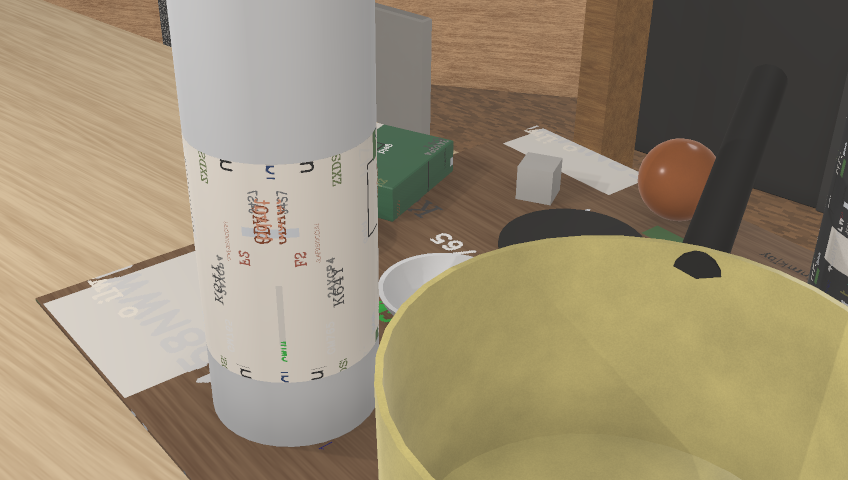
<question>Determine whether the surface at (x=96, y=167) is positioned farther from the camera than the surface at (x=431, y=450).</question>
<answer>Yes.</answer>
<question>Estimate the camera's range to the ball at (x=675, y=178). [cm]</question>
<answer>67.5</answer>
<question>what's the real distance the ball at (x=675, y=178) to the cube at (x=538, y=178)
[cm]</question>
<answer>9.7</answer>
<question>What's the distance to the cube at (x=538, y=178) from the camera position (cm)?</question>
<answer>72.1</answer>
<question>camera to the surface at (x=732, y=465) longer than camera to the surface at (x=36, y=183)?</question>
<answer>No.</answer>
<question>Estimate the real-world distance between the surface at (x=724, y=238) and the surface at (x=732, y=465). [cm]</question>
<answer>11.1</answer>
